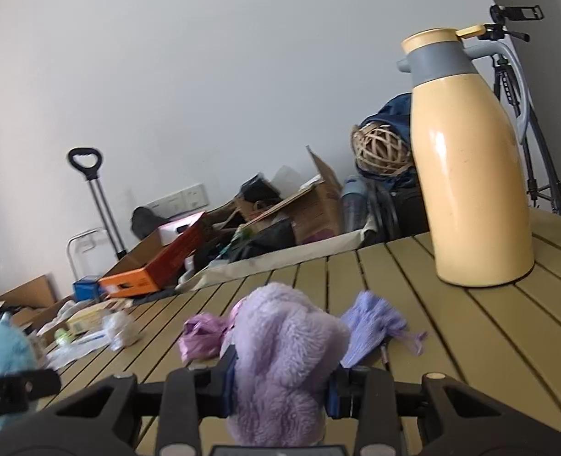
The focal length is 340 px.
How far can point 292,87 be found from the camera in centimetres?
118.8

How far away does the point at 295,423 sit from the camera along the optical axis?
9.3 centimetres

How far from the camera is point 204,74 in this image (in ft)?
3.99

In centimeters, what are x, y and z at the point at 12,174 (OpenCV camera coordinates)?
(-142.5, -34.2, 139.2)

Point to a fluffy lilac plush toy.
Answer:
[283,354]

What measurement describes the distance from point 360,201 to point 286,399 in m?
0.78

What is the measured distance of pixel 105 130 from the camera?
1305 millimetres

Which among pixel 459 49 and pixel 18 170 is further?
pixel 18 170

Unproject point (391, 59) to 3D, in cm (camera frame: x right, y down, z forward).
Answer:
(40.8, -64.2, 111.8)

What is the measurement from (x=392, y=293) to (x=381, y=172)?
707 millimetres

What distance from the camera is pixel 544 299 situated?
0.918 feet

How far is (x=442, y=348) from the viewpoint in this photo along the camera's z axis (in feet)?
0.91

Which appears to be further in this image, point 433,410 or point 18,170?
point 18,170

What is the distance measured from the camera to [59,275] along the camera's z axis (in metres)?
1.46

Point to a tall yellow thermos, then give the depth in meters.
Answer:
[469,179], 0.340 meters

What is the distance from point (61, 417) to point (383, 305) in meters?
0.33

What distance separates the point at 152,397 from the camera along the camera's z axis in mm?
80

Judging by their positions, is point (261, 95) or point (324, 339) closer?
point (324, 339)

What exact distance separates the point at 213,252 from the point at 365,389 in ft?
2.75
